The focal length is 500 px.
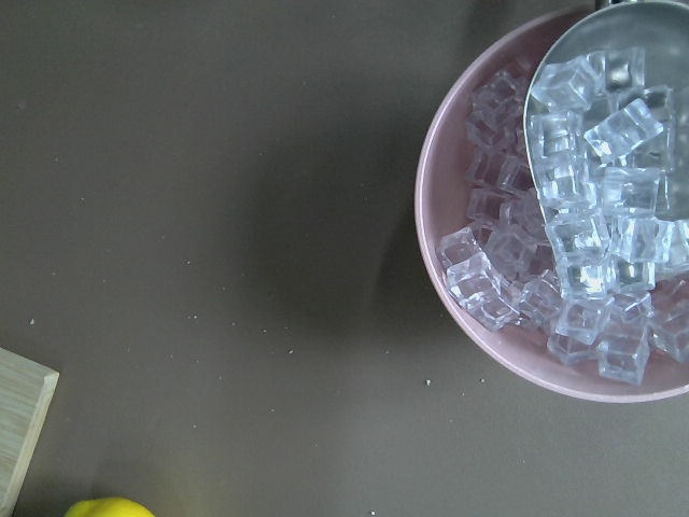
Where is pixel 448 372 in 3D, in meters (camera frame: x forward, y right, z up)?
(0.344, 0.071, -0.080)

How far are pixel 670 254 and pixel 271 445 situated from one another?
273 millimetres

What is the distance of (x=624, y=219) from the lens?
0.818 ft

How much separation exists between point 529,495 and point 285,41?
14.15 inches

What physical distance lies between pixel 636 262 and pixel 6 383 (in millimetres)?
412

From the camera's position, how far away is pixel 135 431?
35.9 centimetres

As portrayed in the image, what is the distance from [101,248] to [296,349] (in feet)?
0.526

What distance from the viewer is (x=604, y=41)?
0.246 metres

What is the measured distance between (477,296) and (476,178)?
0.084 meters

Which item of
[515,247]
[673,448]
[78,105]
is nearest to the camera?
[515,247]

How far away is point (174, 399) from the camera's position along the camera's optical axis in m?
0.357

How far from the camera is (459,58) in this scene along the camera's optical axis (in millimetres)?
348

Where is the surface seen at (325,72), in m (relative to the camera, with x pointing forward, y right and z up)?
(0.354, -0.014, 0.131)

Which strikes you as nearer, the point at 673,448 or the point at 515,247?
the point at 515,247

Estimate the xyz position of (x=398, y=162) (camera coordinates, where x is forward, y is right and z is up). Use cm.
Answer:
(34.9, 3.7, 6.7)

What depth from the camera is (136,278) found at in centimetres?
36.1

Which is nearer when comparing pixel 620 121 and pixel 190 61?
pixel 620 121

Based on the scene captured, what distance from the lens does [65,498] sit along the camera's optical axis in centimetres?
36.1

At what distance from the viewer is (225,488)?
35.3 centimetres

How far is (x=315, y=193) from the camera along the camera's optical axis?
0.353 metres

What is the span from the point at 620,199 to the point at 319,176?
0.190 meters

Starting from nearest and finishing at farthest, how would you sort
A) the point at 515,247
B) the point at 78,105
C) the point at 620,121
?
1. the point at 620,121
2. the point at 515,247
3. the point at 78,105

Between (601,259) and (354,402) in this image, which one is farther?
(354,402)
